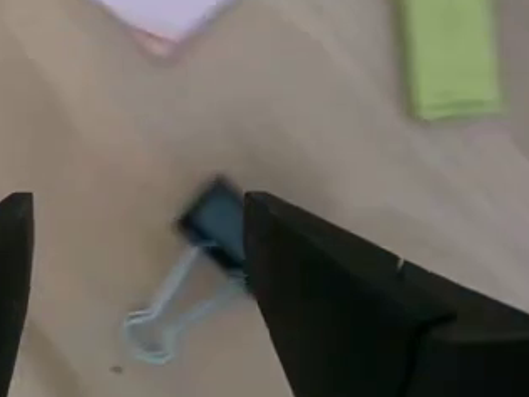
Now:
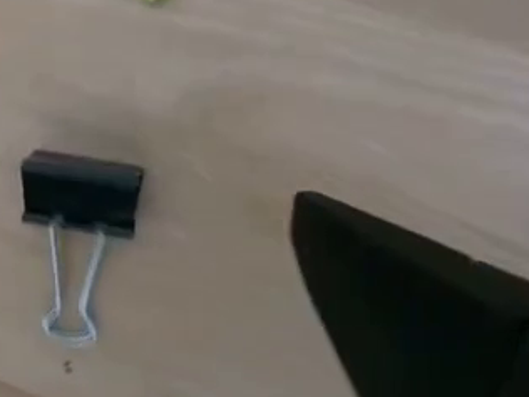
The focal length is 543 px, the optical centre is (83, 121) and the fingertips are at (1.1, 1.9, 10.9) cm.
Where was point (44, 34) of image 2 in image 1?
[296, 80]
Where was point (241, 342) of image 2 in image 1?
out of view
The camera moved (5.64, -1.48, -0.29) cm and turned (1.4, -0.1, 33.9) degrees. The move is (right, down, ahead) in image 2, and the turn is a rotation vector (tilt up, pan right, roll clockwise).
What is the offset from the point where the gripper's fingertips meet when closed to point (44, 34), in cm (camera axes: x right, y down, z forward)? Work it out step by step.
Same point in image 1: (296, 80)
Lens distortion: small
With the camera's turn undone = (296, 80) rotated by (-1.4, 0.1, -33.9) degrees = (241, -19)
Parallax in x = 241 − 44 = 197 px
Pixels from centre = 241 − 83 = 158 px
Depth = (focal length × move right − pixels from centre × move ahead) ÷ parallax = (543 × 5.64 − 158 × (-0.29)) ÷ 197 = (3062.52 − (-45.82)) ÷ 197 = 3108.34 ÷ 197 = 15.8 cm
Right of the camera = (x − centre x) × depth ÷ focal length = (44 − 83) × 15.8 ÷ 543 = -1.1 cm
Down from the camera = (y − centre y) × depth ÷ focal length = (34 − 121) × 15.8 ÷ 543 = -2.5 cm
From the fingertips = (right, down, depth) − fingertips = (-1.1, -2.5, 15.8) − (1.1, 1.9, 10.9) = (-2.2, -4.4, 4.9) cm
Between the fingers? no
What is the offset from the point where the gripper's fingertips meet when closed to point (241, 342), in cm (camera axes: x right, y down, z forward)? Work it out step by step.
Same point in image 1: out of view, so can't triangulate
Depth ≈ 15.2 cm
Right of the camera = (x − centre x) × depth ÷ focal length = (241 − 83) × 15.2 ÷ 543 = 4.4 cm
Down from the camera = (y − centre y) × depth ÷ focal length = (342 − 121) × 15.2 ÷ 543 = 6.2 cm
From the fingertips = (right, down, depth) − fingertips = (4.4, 6.2, 15.2) − (1.1, 1.9, 10.9) = (3.3, 4.3, 4.3) cm
Between the fingers? no
